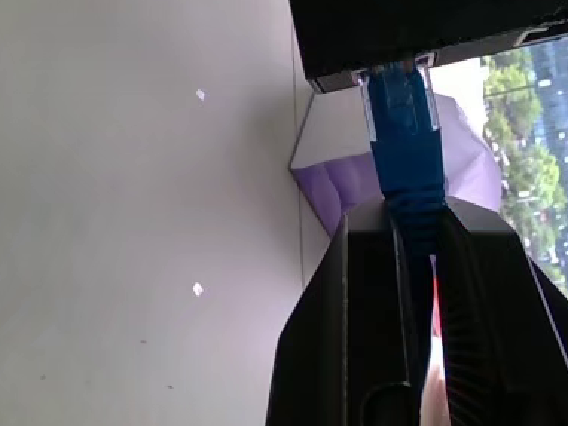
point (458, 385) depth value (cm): 7.3
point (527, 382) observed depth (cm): 6.0
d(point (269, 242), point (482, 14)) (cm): 22.8
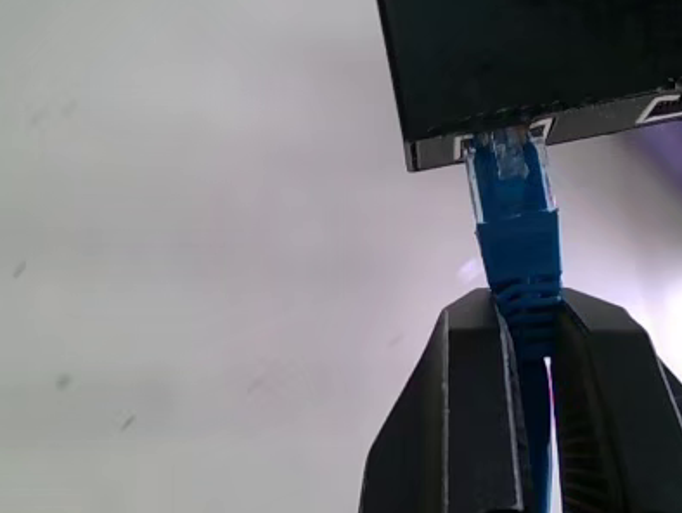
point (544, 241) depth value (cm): 8.8
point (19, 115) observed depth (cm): 17.7
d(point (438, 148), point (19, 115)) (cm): 12.8
